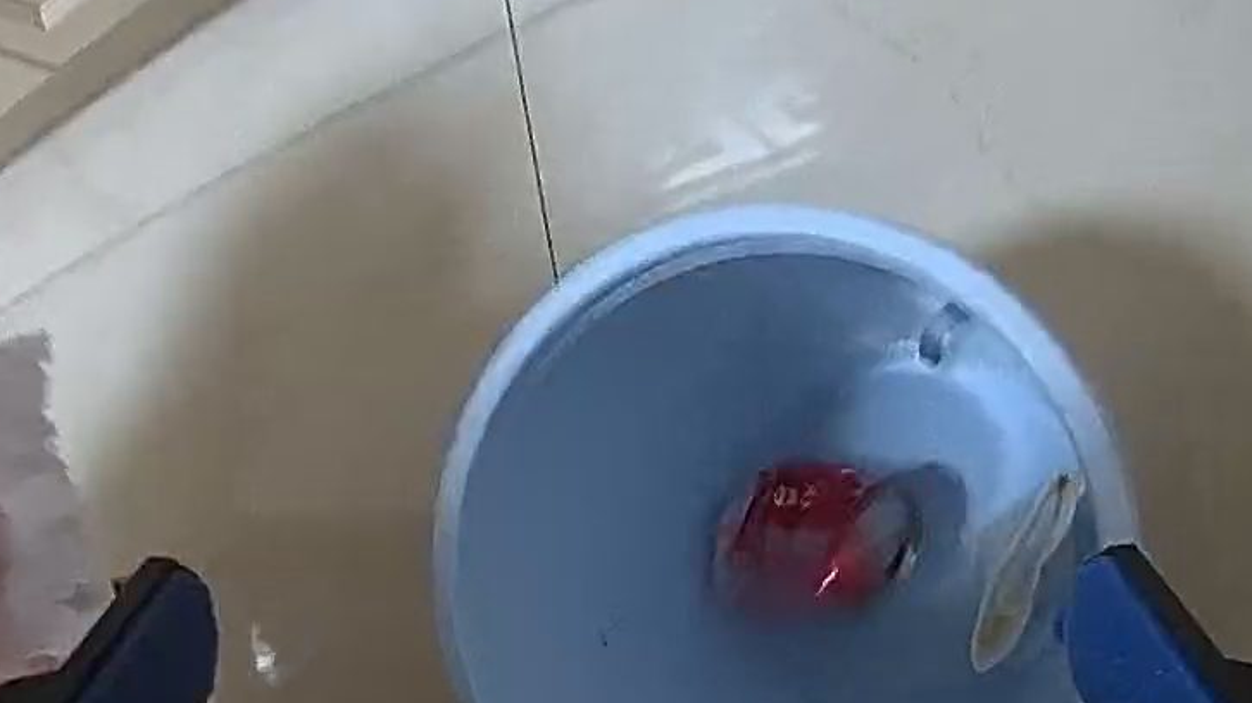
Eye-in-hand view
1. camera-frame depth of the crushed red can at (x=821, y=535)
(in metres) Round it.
Its depth is about 0.53 metres.
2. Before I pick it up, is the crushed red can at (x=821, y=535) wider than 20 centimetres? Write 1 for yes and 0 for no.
0
